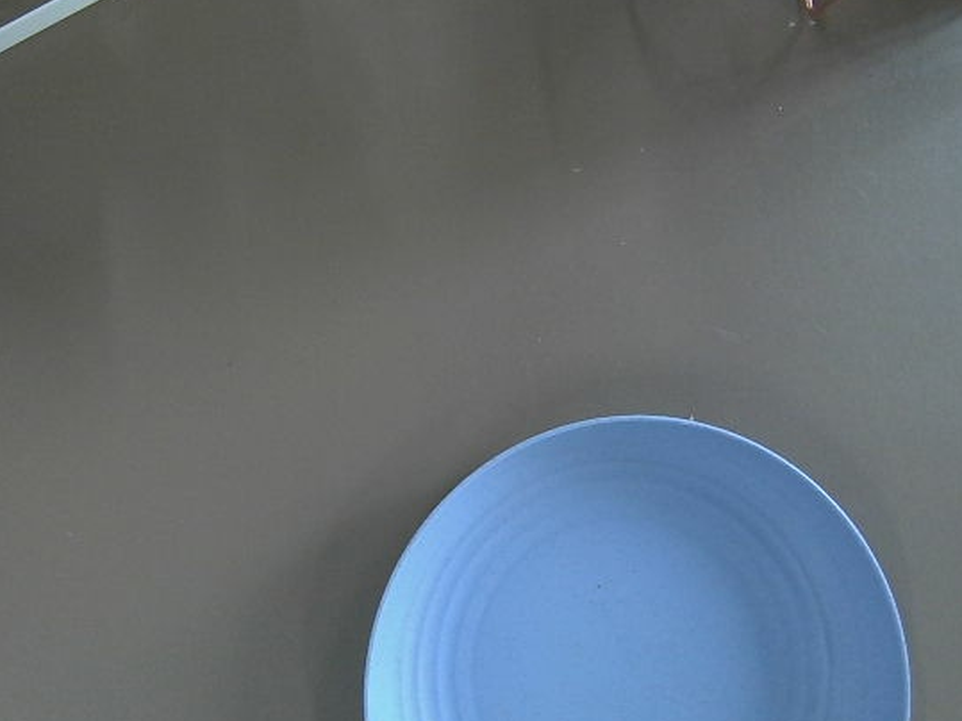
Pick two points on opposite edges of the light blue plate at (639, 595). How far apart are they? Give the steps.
Physical span ≈ 20.8 cm
Edges: (389, 580), (887, 580)
Apparent span = 887 - 389 = 498 px
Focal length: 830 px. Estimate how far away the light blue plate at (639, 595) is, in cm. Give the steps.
Distance from the camera = focal length × physical span / apparent span = 830 × 20.8 / 498 = 34.7 cm
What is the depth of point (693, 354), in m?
0.376
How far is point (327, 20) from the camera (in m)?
0.379
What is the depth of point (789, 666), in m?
0.359
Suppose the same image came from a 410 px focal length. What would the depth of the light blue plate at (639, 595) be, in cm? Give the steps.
Distance from the camera = focal length × physical span / apparent span = 410 × 20.8 / 498 = 17.1 cm
